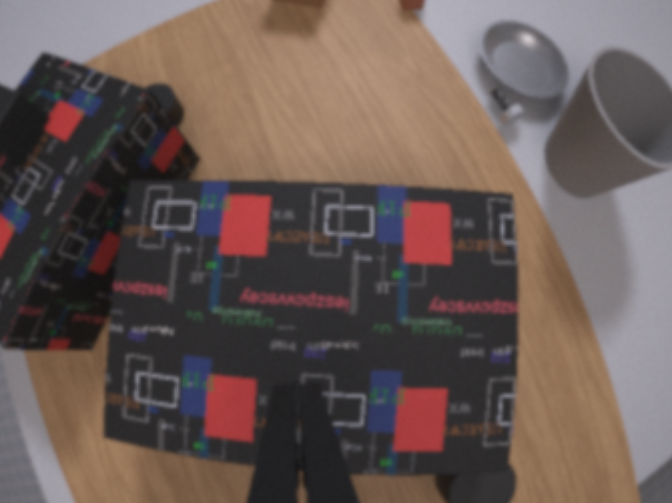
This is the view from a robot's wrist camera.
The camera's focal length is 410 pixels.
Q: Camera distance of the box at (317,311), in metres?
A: Around 0.182 m
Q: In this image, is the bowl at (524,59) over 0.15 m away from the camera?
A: Yes
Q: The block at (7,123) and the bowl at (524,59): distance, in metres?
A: Around 0.363 m
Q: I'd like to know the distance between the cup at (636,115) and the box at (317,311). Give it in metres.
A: Around 0.258 m
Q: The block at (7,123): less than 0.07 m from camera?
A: No
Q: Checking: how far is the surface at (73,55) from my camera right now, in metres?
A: Around 0.301 m
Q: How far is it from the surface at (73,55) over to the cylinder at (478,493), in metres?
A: Around 0.473 m
